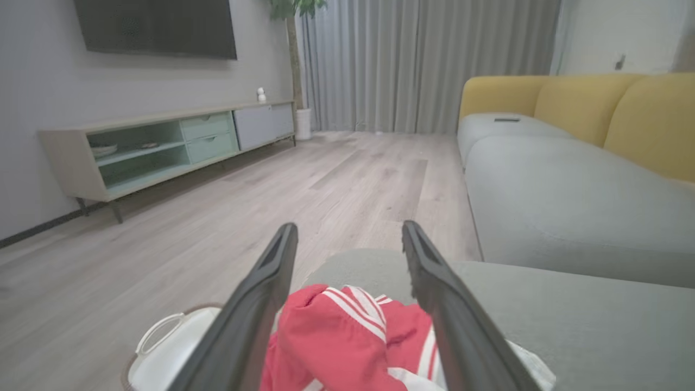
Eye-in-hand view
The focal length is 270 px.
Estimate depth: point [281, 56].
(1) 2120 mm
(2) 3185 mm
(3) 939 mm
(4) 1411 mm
2
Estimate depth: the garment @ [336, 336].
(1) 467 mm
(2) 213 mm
2
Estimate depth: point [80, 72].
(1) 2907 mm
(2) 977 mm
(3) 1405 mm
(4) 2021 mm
3
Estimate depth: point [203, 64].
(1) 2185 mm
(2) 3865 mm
1
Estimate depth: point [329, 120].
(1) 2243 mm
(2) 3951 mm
2
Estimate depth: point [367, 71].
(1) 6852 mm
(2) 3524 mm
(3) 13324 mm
2
